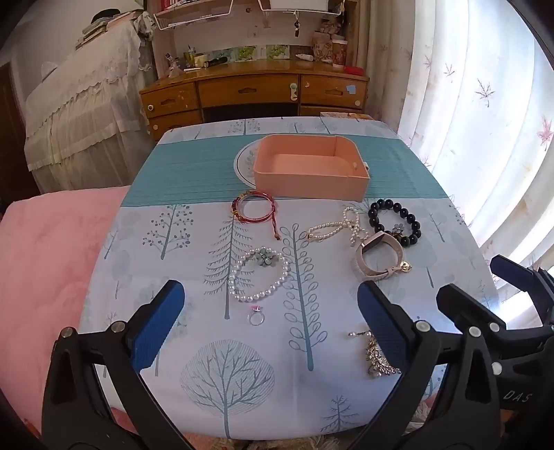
Q1. Where in the image do you see a pink watch, and how far from the camera (in cm)? Answer 'none' if you can't see it.
A1. <377, 260>, 25.1cm

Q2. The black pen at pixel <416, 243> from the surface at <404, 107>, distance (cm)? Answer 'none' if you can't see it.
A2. none

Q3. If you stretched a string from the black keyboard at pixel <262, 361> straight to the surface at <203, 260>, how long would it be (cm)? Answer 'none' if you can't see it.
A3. none

Q4. closest to cam between the surface at <158, 201> and the surface at <281, 330>?
A4. The surface at <281, 330>

